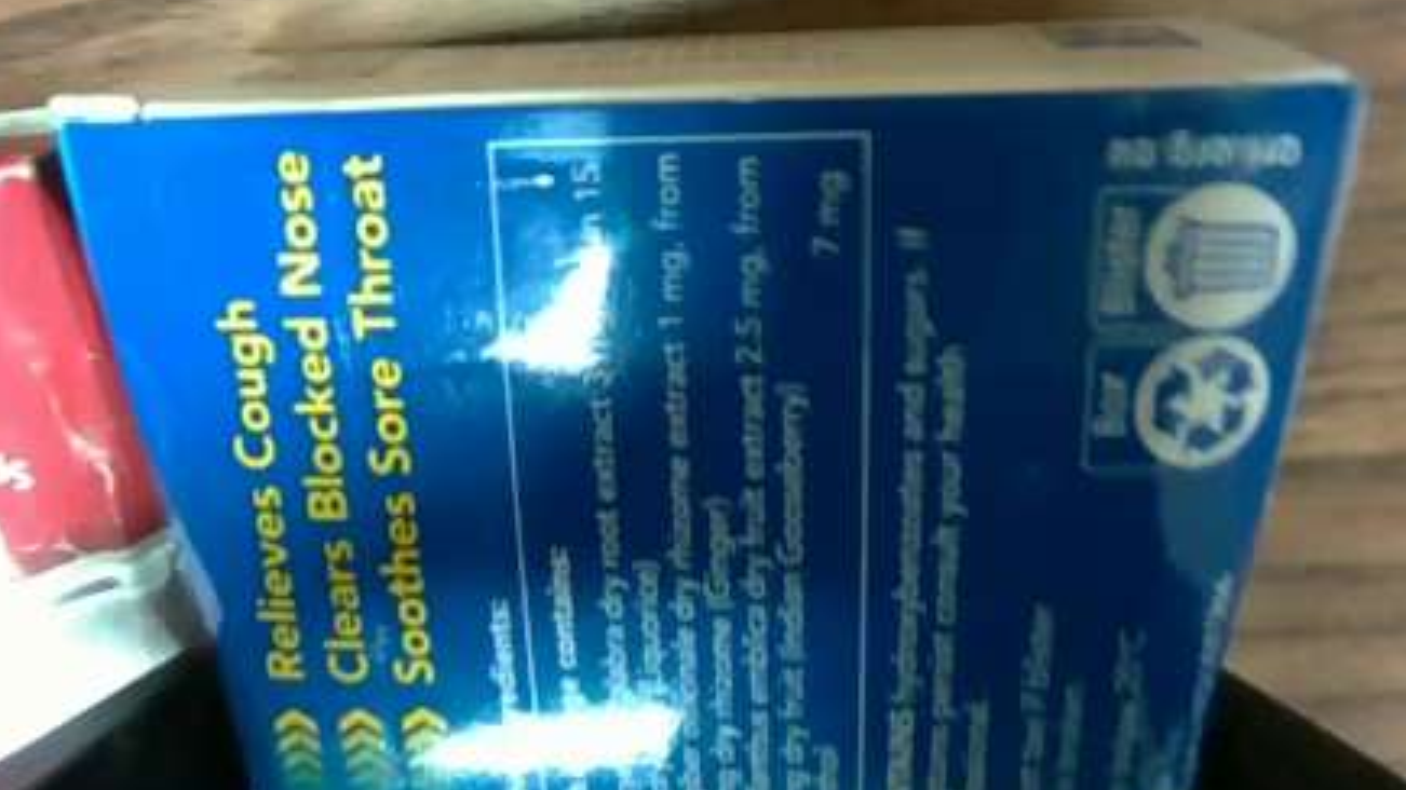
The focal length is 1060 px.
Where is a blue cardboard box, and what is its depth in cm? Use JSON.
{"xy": [717, 367], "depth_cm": 6.3}
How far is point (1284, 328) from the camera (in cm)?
6.0
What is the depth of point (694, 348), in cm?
6.3
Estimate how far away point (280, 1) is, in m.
0.092
